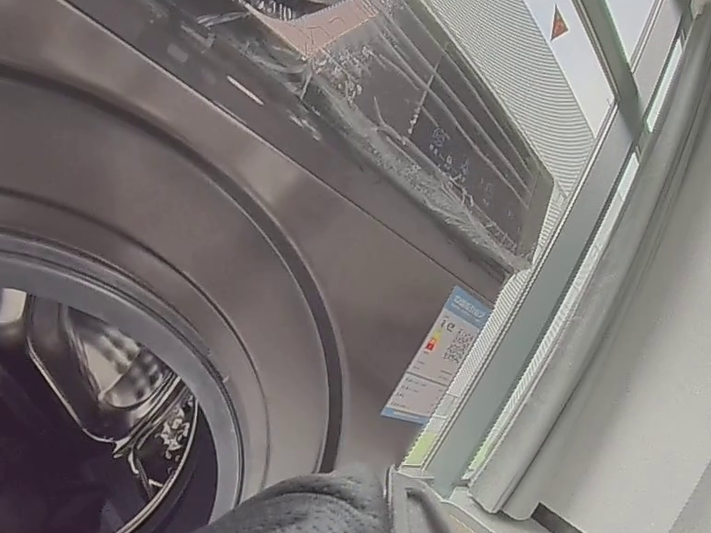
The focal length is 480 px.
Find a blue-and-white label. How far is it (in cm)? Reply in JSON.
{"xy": [462, 319], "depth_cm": 36.8}
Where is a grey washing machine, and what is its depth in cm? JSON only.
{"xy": [47, 193], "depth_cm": 17.9}
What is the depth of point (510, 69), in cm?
153.0
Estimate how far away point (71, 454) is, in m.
0.446
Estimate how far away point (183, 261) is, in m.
0.226
